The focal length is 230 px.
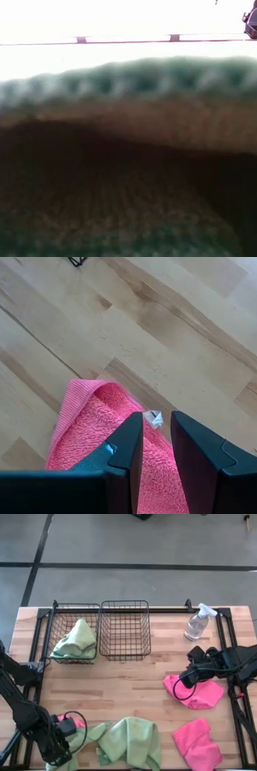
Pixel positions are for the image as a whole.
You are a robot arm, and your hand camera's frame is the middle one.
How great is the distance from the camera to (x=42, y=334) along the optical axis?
0.887ft

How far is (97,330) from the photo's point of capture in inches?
10.49

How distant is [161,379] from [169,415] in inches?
1.56

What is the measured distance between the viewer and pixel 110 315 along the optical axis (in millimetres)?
268

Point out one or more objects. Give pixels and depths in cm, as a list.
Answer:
- small white tag (154, 417): 22.9 cm

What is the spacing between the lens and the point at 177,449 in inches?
3.78

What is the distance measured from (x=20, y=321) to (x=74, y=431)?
14.9cm

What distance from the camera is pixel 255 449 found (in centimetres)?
23.6

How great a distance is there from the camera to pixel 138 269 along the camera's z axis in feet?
0.897

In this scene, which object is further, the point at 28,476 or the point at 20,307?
the point at 20,307

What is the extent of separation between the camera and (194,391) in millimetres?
249

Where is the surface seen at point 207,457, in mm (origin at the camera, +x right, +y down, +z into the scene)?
(22, 20, 65)

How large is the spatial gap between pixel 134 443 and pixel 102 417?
15.3 cm

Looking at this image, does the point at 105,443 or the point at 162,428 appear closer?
the point at 105,443

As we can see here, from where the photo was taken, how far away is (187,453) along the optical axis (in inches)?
3.29

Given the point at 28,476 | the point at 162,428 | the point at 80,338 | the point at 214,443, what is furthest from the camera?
the point at 80,338

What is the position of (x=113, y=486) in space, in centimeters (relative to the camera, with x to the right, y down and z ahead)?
(-0.3, 1.8, 4.2)

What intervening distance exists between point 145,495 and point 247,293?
247 millimetres
